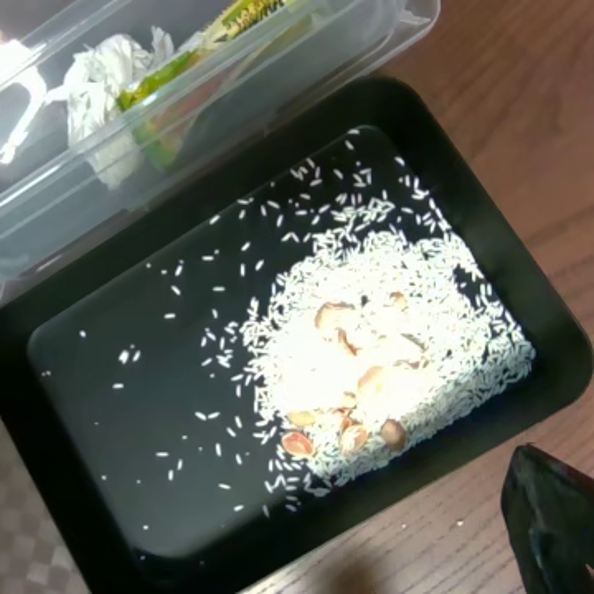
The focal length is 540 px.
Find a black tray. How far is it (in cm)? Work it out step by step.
Location: (159, 537)
Opposite edges: (43, 497), (502, 217)
Apparent span = sqrt((502 - 43)^2 + (497 - 217)^2) = 538 px
Real span: about 28.3 cm
Depth = focal length * real span / apparent span = 540 * 28.3 / 538 = 28.4 cm
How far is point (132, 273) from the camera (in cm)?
31.8
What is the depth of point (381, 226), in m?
0.300
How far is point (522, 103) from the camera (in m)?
0.297
